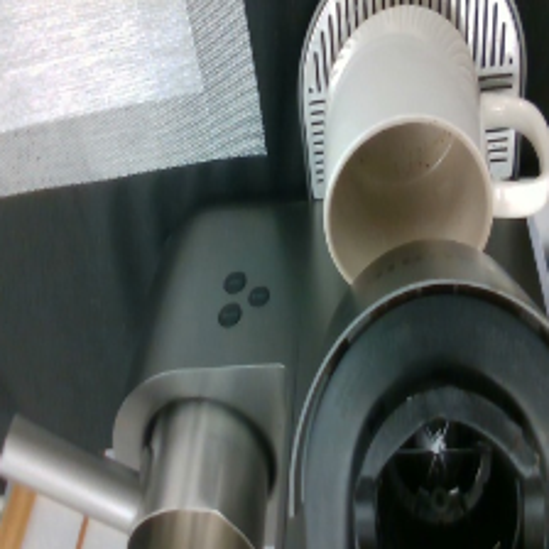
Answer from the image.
depth from camera for the spot at (307,275)
(in cm) Leave out the unit.
41.7
The spot at (57,501) further away than the spot at (1,371)?
No.
Camera-to-spot at (339,493) range? (in cm) Leave out the unit.
20.3
Q: distance between the spot at (447,520) and the spot at (398,491)? (in cm) Leave out the unit.
2.0
